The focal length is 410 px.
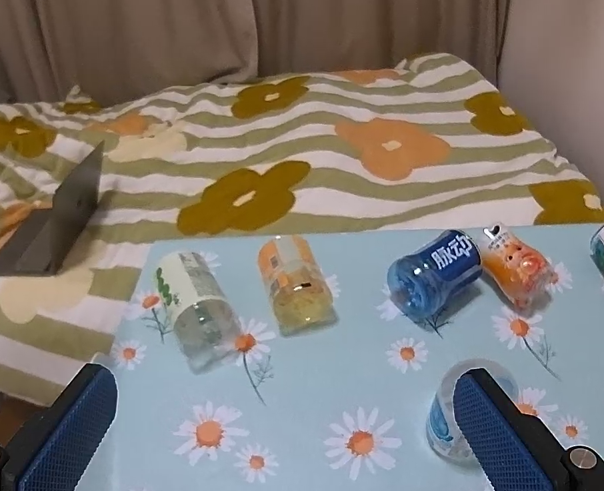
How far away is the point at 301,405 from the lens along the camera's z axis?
347 millimetres

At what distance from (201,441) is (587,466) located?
1.073 feet

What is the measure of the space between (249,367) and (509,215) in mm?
521

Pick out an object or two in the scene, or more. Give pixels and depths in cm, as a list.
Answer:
- orange cup (517, 265): 38.0 cm
- pale blue label (443, 425): 26.9 cm
- half-open laptop (57, 225): 71.9 cm
- yellow cup (293, 281): 38.1 cm
- daisy tablecloth (290, 478): 29.6 cm
- flowered striped duvet (290, 158): 95.1 cm

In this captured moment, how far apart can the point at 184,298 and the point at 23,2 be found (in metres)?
1.605

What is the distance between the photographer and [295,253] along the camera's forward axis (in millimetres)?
412

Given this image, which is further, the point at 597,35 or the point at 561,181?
the point at 597,35

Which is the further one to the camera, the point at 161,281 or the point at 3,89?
the point at 3,89

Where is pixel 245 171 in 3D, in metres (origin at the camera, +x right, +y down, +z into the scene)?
(-0.135, -0.178, 0.977)

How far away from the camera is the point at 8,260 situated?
2.580ft

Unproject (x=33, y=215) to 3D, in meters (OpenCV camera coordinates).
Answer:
(-0.717, -0.083, 0.932)

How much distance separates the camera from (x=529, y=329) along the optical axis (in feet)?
1.247

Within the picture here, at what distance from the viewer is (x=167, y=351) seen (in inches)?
15.70

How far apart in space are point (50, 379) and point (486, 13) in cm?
178.9

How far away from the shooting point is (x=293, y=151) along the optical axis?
0.966 metres

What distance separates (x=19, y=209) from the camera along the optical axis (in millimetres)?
940

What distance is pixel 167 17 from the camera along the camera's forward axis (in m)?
1.311

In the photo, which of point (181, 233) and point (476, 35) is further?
point (476, 35)
